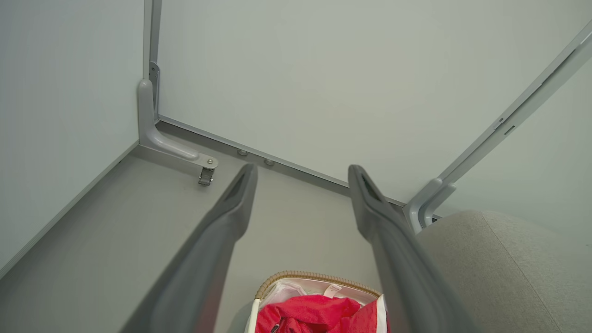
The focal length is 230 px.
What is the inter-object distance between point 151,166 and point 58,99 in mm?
356

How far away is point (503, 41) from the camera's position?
0.524m

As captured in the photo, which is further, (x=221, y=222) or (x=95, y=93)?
(x=95, y=93)

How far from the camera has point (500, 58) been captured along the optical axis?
1.793 feet

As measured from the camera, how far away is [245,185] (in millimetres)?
88

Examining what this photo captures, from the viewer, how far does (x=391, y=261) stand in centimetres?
6.5

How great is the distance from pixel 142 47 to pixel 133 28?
0.048 meters

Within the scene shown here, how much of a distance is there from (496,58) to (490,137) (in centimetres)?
25.4

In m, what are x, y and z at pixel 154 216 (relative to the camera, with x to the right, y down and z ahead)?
(-0.347, 0.139, 0.545)

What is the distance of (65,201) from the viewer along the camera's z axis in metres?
0.395

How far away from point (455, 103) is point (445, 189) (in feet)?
1.106

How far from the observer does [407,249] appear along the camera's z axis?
0.065m

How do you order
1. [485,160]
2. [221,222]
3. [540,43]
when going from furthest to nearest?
1. [485,160]
2. [540,43]
3. [221,222]

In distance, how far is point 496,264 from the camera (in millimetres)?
431

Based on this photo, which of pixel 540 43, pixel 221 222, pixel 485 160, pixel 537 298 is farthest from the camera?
pixel 485 160

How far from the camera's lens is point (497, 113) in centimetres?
63.6

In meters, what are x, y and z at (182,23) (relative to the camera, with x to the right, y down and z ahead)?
(-0.273, -0.330, 0.531)

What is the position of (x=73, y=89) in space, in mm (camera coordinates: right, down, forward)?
(-342, -109, 328)

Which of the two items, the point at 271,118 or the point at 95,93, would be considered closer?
the point at 95,93

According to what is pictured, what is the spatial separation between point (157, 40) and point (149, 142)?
25.9cm

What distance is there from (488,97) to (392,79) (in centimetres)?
28.7

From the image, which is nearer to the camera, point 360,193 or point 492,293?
point 360,193

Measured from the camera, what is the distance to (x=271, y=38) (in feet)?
1.788
